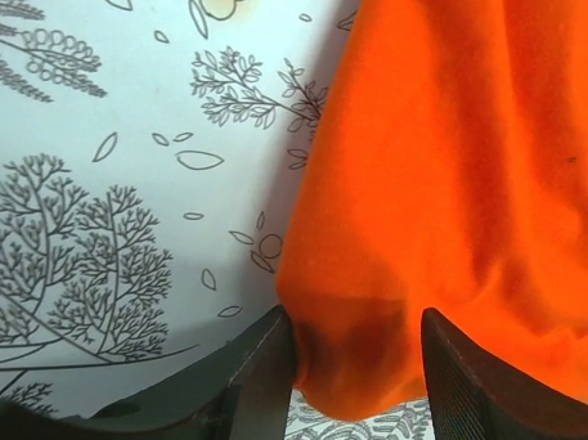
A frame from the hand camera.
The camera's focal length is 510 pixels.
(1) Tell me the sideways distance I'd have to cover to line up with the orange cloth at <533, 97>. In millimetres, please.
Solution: right: 56 mm
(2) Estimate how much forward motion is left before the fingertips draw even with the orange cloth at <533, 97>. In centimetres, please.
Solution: 6.0 cm
